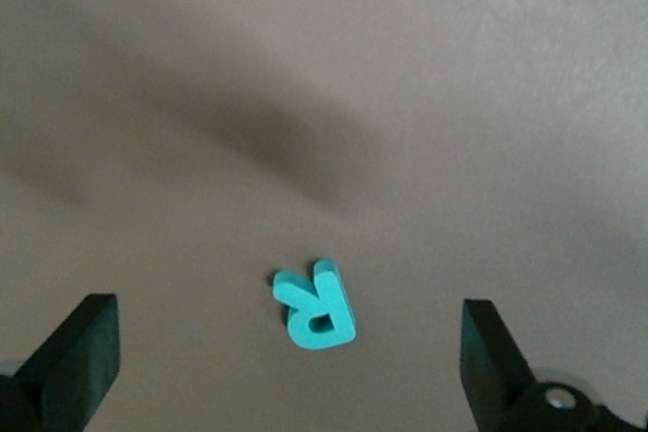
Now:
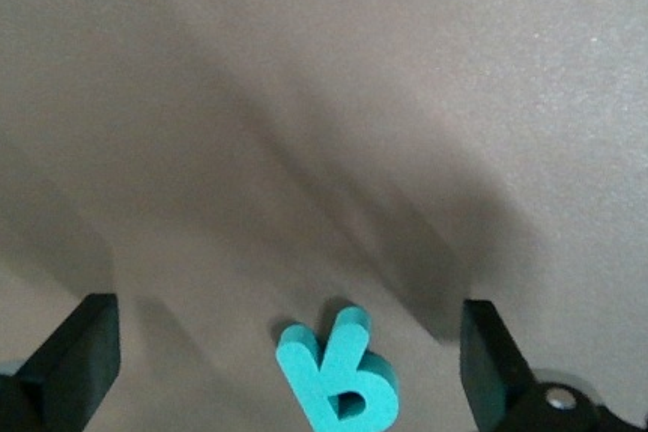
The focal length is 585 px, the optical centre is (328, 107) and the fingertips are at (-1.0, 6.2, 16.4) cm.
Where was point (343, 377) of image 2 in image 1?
[317, 305]
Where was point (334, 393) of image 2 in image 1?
[310, 316]
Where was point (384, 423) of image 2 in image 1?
[348, 336]
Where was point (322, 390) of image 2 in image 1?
[300, 314]
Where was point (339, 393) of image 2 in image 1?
[314, 316]
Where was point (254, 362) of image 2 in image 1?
[246, 298]
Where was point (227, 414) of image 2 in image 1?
[224, 335]
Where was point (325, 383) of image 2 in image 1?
[302, 309]
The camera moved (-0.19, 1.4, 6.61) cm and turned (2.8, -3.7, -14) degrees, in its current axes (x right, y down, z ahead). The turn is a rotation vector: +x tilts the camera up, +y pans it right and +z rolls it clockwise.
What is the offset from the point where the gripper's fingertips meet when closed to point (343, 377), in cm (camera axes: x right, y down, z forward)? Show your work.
Match in image 1: (317, 305)
Lens distortion: small
With the camera's turn undone = (317, 305) rotated by (-2.8, 3.7, 14) degrees = (303, 333)
Parallax in y = 333 - 377 = -44 px
Pixels from centre = 333 - 107 = 226 px
Depth = (focal length × move down - pixels from centre × move ahead) / parallax = (585 × 1.4 - 226 × 6.61) / (-44) = (819 - 1493.86) / (-44) = -674.86 / (-44) = 15.3 cm
Right of the camera = (x - centre x) × depth / focal length = (343 - 328) × 15.3 / 585 = 0.4 cm
Down from the camera = (y - centre y) × depth / focal length = (377 - 107) × 15.3 / 585 = 7.1 cm
Offset = (right, down, depth) - fingertips = (0.4, 7.1, 15.3) - (-1.0, 6.2, 16.4) = (1.4, 0.9, -1.1) cm
If I closed now, would that point be between the fingertips? yes
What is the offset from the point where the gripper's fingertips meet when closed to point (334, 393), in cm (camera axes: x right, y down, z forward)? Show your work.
Match in image 1: (310, 316)
Lens distortion: small
With the camera's turn undone = (310, 316) rotated by (-2.8, 3.7, 14) degrees = (293, 342)
Parallax in y = 342 - 393 = -51 px
Pixels from centre = 342 - 107 = 235 px
Depth = (focal length × move down - pixels from centre × move ahead) / parallax = (585 × 1.4 - 235 × 6.61) / (-51) = (819 - 1553.35) / (-51) = -734.35 / (-51) = 14.4 cm
Right of the camera = (x - centre x) × depth / focal length = (334 - 328) × 14.4 / 585 = 0.1 cm
Down from the camera = (y - centre y) × depth / focal length = (393 - 107) × 14.4 / 585 = 7.0 cm
Offset = (right, down, depth) - fingertips = (0.1, 7.0, 14.4) - (-1.0, 6.2, 16.4) = (1.1, 0.8, -2.0) cm
If I closed now, would that point be between the fingertips? yes
